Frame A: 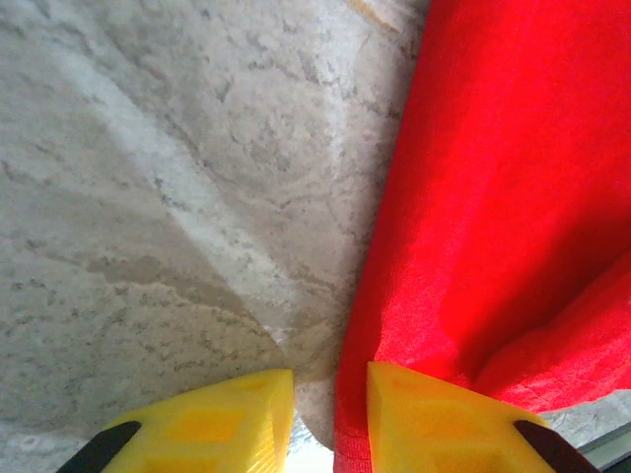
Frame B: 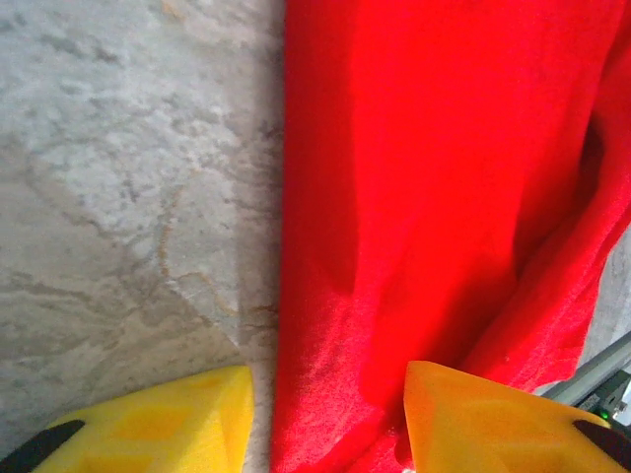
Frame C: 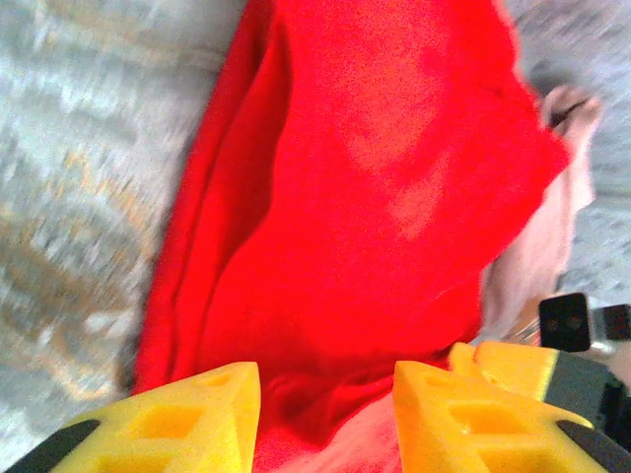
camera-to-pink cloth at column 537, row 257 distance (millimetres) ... 308
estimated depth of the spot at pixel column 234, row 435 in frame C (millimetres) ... 71
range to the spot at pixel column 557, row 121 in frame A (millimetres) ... 86
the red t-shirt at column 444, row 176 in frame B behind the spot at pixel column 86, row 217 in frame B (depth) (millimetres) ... 43
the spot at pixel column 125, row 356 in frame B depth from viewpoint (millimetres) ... 71
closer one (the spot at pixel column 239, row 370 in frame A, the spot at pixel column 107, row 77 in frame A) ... spot at pixel column 107, row 77 in frame A
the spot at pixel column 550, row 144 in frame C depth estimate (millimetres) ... 256
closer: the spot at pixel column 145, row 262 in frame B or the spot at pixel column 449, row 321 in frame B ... spot at pixel column 145, row 262 in frame B
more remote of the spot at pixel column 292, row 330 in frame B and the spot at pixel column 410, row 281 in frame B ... spot at pixel column 410, row 281 in frame B
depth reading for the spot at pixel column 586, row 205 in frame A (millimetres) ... 104
